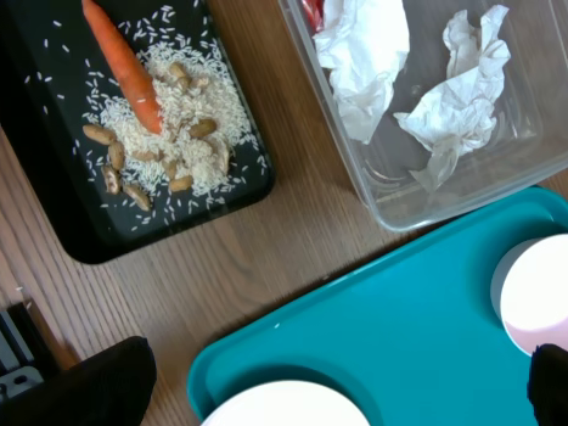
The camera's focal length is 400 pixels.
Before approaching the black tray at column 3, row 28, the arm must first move 286 mm to the left and 72 mm up.
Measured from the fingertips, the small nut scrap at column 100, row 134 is 343 mm away.
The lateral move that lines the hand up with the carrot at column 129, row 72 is 176 mm to the left.
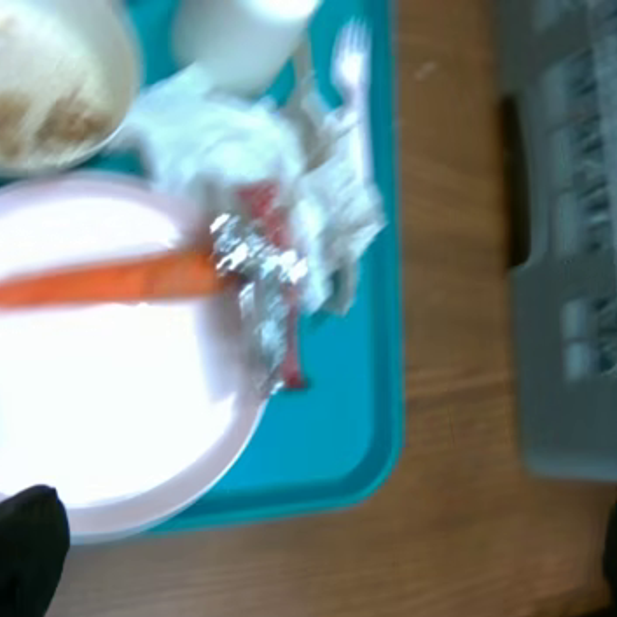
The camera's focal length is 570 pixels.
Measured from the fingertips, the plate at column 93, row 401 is 245 mm away.
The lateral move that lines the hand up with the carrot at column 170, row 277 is 88 mm to the left.
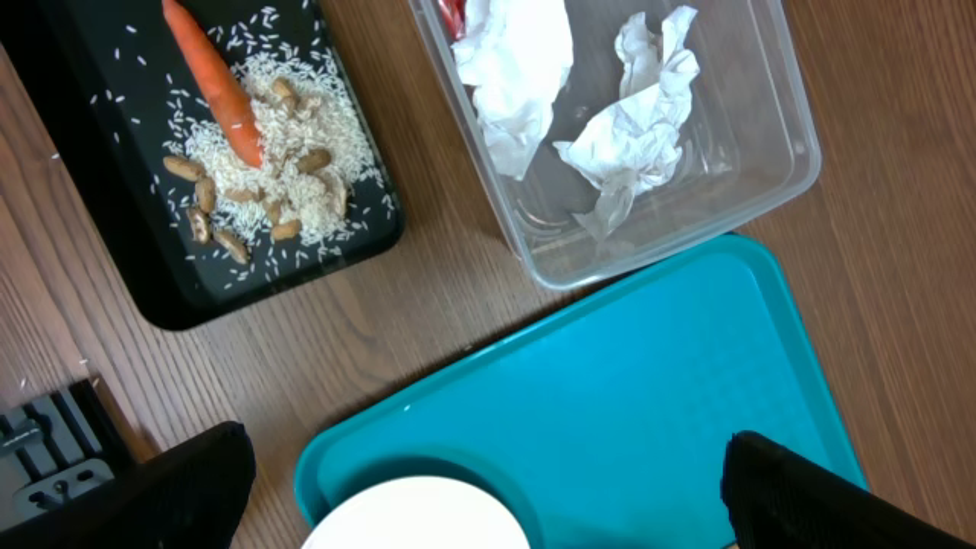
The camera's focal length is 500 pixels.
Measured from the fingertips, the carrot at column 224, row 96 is 321 mm away.
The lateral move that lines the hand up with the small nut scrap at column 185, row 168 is 213 mm to the left.
